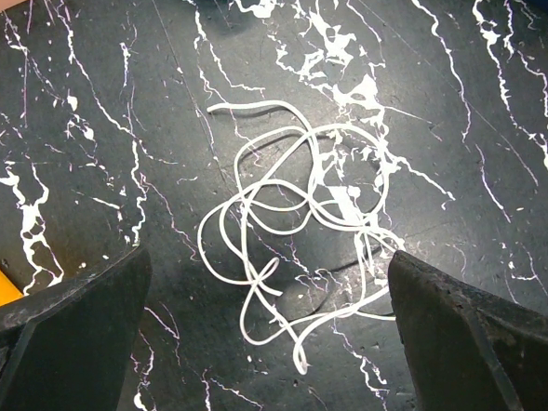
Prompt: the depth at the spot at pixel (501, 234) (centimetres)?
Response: I'd say 25.5 centimetres.

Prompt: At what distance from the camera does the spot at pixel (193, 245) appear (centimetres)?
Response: I'd say 25.1 centimetres.

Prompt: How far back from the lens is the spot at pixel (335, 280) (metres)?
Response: About 0.253 metres.

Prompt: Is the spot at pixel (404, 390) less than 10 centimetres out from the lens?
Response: No.

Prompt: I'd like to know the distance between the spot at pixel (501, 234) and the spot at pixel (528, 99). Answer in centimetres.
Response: About 8.8 centimetres apart.

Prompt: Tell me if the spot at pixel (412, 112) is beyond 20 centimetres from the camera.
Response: Yes.

